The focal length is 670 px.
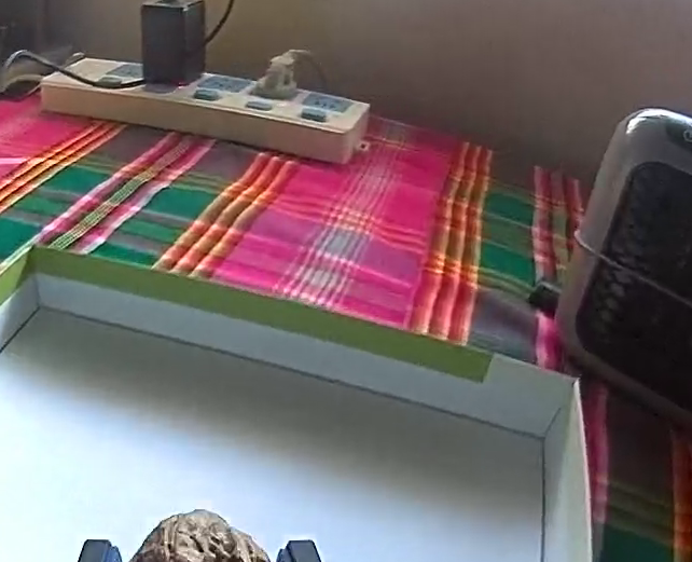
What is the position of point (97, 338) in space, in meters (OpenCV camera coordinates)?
(-0.107, 0.024, 0.273)

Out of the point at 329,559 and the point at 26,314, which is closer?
the point at 329,559

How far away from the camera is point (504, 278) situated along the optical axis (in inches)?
14.85

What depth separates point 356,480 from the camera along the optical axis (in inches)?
9.31

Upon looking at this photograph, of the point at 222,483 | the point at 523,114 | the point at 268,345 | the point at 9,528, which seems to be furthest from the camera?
the point at 523,114

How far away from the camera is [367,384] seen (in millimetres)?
273

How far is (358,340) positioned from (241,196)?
6.56 inches

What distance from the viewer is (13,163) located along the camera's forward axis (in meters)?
0.407

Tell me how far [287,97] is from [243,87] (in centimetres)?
3.8

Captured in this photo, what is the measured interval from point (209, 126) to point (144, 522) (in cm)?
33.1

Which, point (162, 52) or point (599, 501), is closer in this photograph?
point (599, 501)

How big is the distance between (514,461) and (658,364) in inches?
3.57

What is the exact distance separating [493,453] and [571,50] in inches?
15.86

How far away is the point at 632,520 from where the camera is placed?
0.812ft

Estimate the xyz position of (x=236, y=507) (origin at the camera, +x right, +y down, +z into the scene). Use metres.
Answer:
(-0.036, 0.078, 0.217)

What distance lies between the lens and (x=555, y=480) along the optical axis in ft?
0.768

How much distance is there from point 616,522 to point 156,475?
185 millimetres

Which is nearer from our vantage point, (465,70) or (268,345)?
(268,345)

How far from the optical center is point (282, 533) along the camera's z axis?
0.212 m

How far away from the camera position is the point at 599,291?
29.3 cm

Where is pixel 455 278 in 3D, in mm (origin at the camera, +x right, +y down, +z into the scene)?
(61, -2, 364)

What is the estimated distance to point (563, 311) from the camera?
12.37 inches

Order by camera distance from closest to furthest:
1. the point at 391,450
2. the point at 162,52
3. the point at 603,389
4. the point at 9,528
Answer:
the point at 9,528
the point at 391,450
the point at 603,389
the point at 162,52
